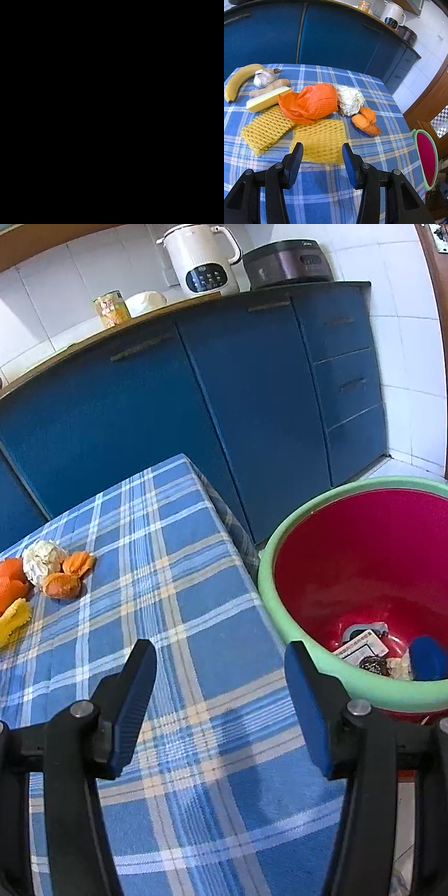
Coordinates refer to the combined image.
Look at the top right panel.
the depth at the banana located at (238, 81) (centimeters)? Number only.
16.3

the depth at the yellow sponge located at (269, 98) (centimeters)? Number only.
14.2

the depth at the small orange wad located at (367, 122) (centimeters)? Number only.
18.5

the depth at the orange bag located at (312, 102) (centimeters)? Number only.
16.1

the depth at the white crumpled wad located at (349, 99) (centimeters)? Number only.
18.9

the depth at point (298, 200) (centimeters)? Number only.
9.7

